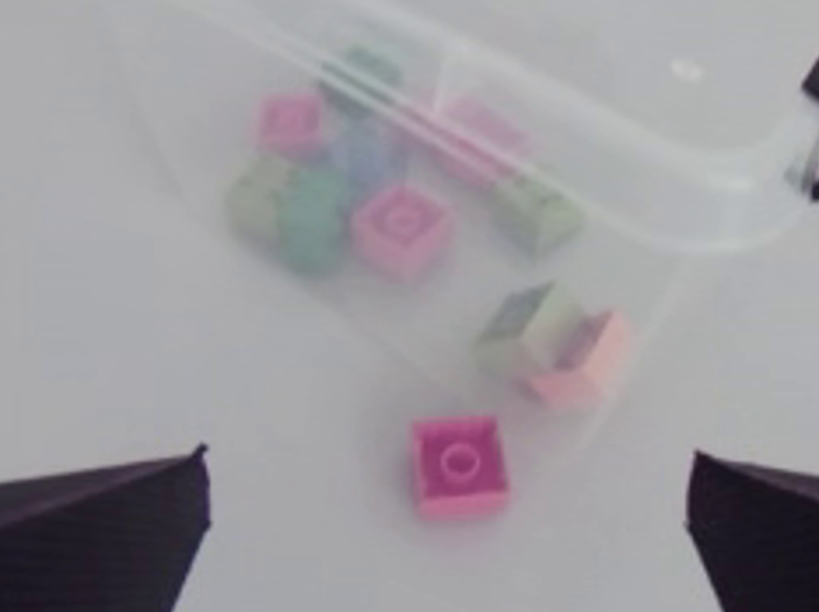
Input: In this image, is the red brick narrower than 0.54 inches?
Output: nope
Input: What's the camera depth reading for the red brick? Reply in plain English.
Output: Along the camera's viewing axis, the red brick is 11.0 inches out.
